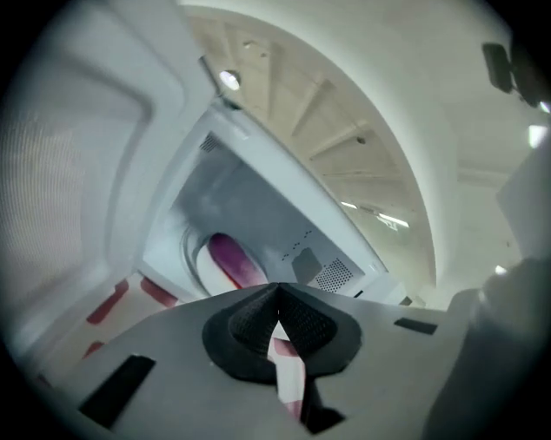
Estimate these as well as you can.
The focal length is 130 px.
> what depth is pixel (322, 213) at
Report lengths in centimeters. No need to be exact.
~14 centimeters
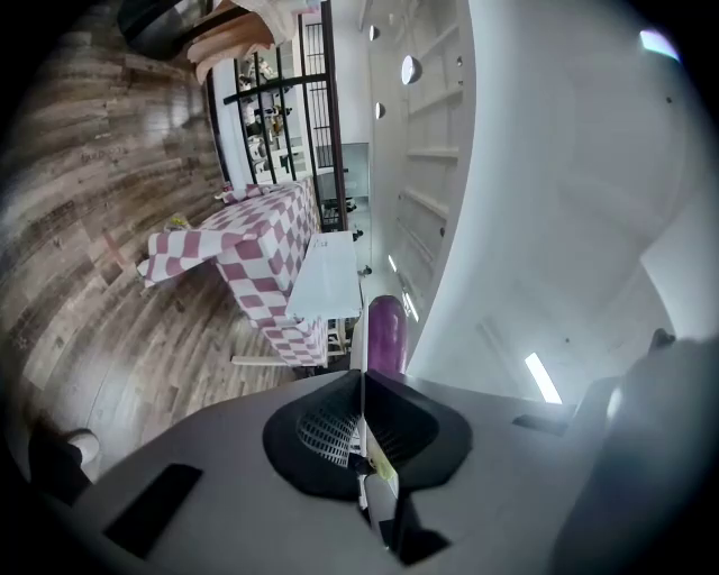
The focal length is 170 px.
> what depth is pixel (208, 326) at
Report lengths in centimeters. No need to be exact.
~91 centimeters
